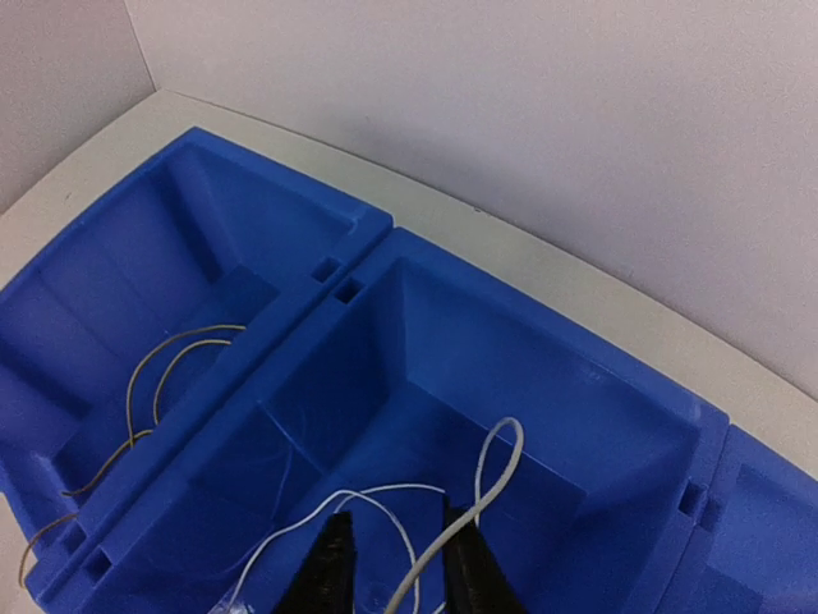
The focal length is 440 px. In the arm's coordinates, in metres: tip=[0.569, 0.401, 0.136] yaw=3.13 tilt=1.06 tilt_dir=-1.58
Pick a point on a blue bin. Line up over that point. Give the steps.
Blue bin: pixel (214, 236)
Where the gripper would land: (399, 554)
Gap right in the image: about -0.121 m
Gap up in the image: about 0.187 m
Image right, in the arm's axes = (cos(yaw), sin(yaw)) = (cos(3.13), sin(3.13)) = (-1.000, 0.012)
Image up, in the arm's axes = (-sin(yaw), cos(yaw)) = (-0.012, -1.000)
Move = gap right * image right + gap up * image up = -0.121 * (-1.000, 0.012) + 0.187 * (-0.012, -1.000) = (0.119, -0.188) m
New position = tip + move = (0.569, 0.401) + (0.119, -0.188) = (0.688, 0.213) m
Distance to move = sqrt(0.119^2 + (-0.188)^2) = 0.222 m
Lined up already (within 0.02 m)? 0.222 >= 0.02, so no
